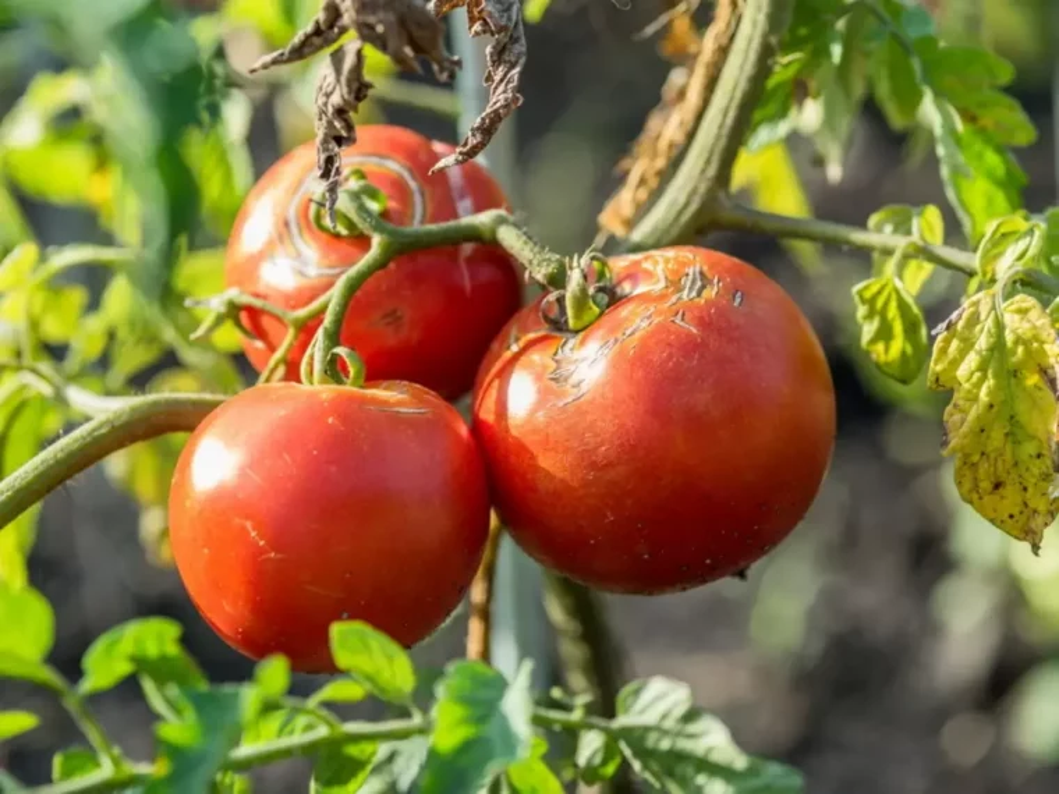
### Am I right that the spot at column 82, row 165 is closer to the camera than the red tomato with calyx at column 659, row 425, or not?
no

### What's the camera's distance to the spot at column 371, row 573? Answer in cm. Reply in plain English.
Maybe 44.5 centimetres.

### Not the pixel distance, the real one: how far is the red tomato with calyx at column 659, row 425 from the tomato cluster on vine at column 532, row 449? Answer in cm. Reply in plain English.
About 2.8 centimetres apart.

